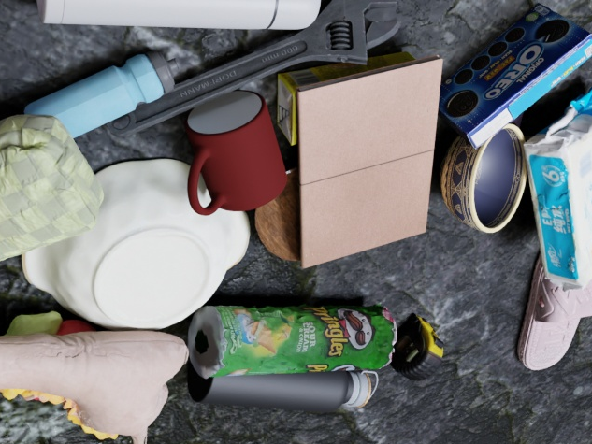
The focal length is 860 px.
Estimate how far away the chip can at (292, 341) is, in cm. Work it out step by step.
Edges: (186, 341), (396, 341)
Physical size parallel to the image plane ≈ 21.8 cm
Apparent size = 396 − 186 = 210 px
Distance from the camera = focal length × physical size ÷ apparent size = 860 × 21.8 ÷ 210 = 89.3 cm
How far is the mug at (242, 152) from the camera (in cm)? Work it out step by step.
Edges: (236, 90), (236, 210)
Physical size parallel to the image plane ≈ 10.6 cm
Apparent size = 210 − 90 = 120 px
Distance from the camera = focal length × physical size ÷ apparent size = 860 × 10.6 ÷ 120 = 76.0 cm
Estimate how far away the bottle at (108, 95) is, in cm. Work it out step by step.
Edges: (29, 114), (160, 54)
Physical size parallel to the image plane ≈ 11.9 cm
Apparent size = √((160 − 29)² + (114 − 54)²) = 144 px
Distance from the camera = focal length × physical size ÷ apparent size = 860 × 11.9 ÷ 144 = 71.1 cm
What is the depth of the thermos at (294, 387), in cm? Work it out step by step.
Edges: (187, 388), (373, 392)
Physical size parallel to the image plane ≈ 20.7 cm
Apparent size = √((373 − 187)² + (392 − 388)²) = 186 px
Distance from the camera = focal length × physical size ÷ apparent size = 860 × 20.7 ÷ 186 = 95.7 cm
